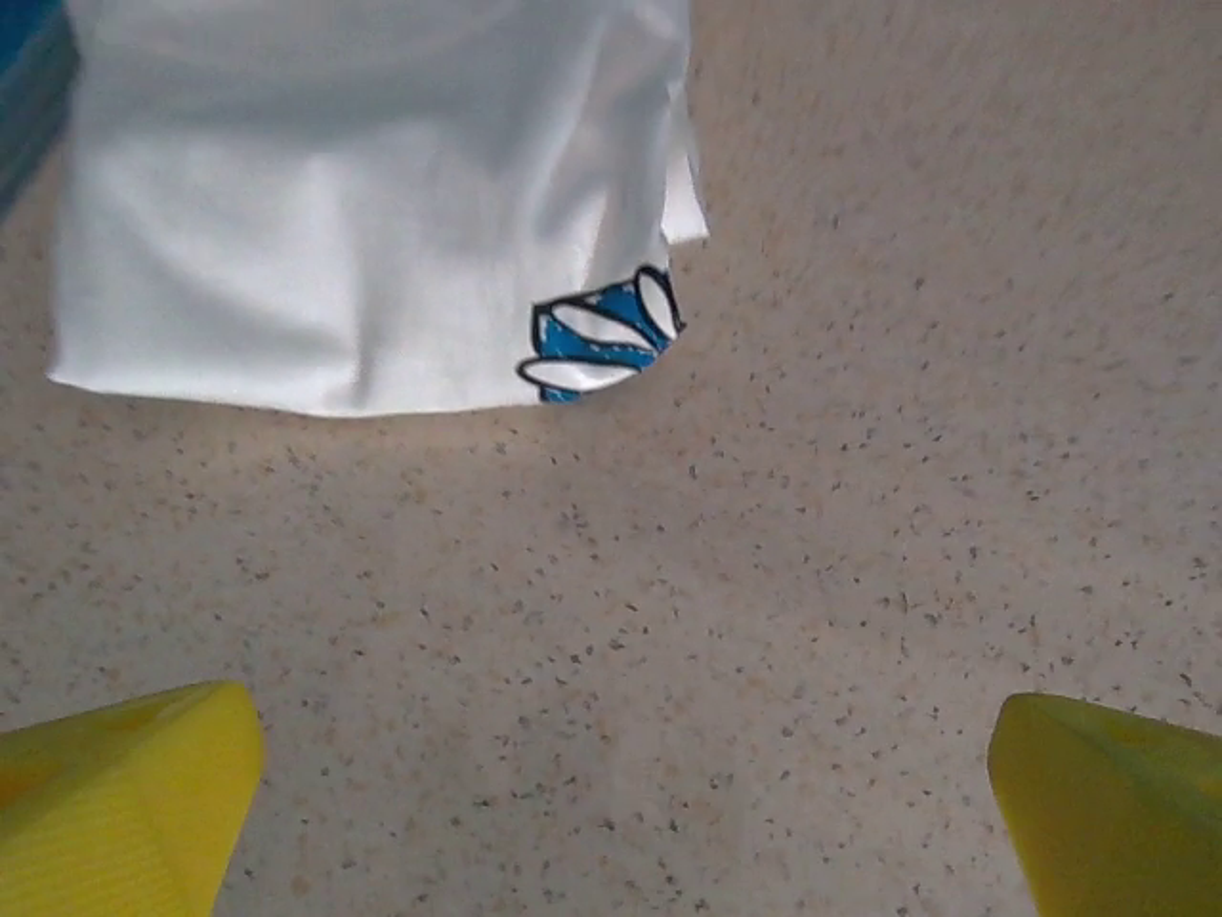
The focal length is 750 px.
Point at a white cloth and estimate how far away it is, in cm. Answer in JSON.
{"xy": [350, 209], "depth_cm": 19.7}
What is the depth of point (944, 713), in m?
0.210
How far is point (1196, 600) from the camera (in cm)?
22.6
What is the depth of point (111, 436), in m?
0.224
